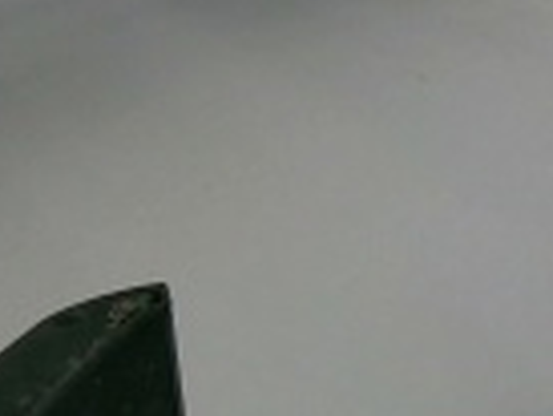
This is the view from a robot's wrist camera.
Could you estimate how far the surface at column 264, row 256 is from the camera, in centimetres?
Around 23.3 cm.
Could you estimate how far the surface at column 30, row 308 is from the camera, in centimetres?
Around 24.6 cm.
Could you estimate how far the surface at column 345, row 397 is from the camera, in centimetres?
Around 19.0 cm.
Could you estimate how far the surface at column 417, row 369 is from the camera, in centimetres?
Around 18.9 cm.
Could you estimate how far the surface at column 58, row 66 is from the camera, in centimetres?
Around 34.6 cm.
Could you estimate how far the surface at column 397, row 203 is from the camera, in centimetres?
Around 23.3 cm.
